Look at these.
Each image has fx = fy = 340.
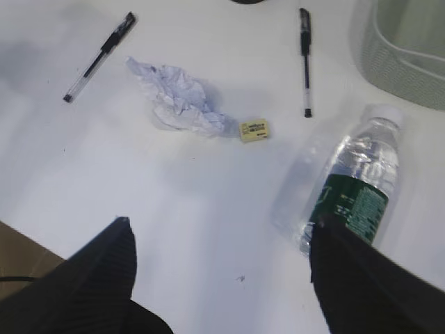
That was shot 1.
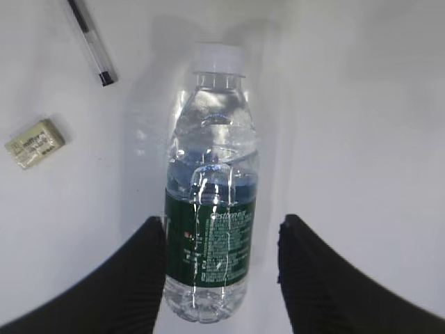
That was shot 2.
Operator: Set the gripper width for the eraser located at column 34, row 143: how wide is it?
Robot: 2.2 cm
